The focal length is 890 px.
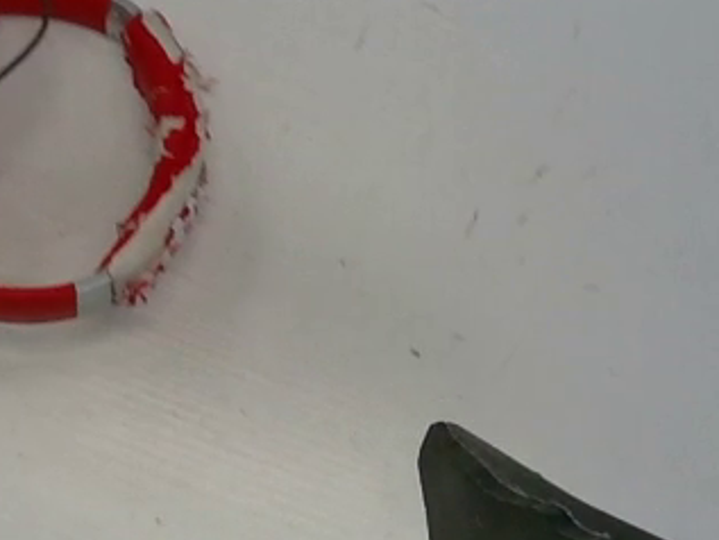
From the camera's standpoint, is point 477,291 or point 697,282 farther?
point 697,282

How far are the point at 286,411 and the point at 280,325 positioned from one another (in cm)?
3.8

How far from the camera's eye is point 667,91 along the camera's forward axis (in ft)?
1.546

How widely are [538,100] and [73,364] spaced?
9.99 inches

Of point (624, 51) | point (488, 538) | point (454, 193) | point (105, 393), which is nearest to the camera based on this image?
point (488, 538)

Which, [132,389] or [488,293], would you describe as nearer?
[132,389]

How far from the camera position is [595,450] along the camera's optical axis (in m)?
0.411

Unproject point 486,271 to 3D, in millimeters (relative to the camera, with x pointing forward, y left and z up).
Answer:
(422, -57, -1)

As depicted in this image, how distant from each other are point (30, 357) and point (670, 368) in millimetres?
289

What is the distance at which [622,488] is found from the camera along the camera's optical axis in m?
0.409

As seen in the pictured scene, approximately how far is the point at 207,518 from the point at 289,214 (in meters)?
0.140

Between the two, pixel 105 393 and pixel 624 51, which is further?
pixel 624 51

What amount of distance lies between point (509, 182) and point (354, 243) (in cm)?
8.2

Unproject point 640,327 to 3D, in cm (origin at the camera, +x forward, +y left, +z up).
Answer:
(43.3, -12.8, -2.8)

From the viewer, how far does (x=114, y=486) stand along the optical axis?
1.166 ft

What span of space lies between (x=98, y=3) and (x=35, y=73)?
0.140ft

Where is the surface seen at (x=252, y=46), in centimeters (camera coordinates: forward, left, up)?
(42.5, 5.1, 10.5)

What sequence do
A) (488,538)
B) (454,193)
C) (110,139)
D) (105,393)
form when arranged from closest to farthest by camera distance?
(488,538) < (105,393) < (110,139) < (454,193)

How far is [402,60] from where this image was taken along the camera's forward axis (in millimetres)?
441

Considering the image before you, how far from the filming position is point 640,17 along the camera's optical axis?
480 millimetres

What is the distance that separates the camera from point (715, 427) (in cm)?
42.8

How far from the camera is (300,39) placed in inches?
17.00

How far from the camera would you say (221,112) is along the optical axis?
41.2 cm
